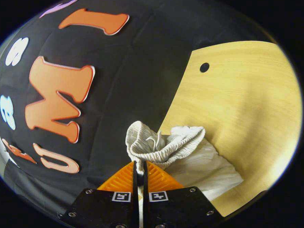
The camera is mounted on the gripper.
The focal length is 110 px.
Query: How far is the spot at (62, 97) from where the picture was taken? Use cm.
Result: 32.4
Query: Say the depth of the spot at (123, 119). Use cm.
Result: 48.6
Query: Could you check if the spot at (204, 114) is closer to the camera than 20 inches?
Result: Yes.
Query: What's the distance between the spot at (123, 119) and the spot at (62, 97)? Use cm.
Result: 29.6
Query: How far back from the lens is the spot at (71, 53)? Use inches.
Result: 10.6
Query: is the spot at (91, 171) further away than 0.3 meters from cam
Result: Yes.
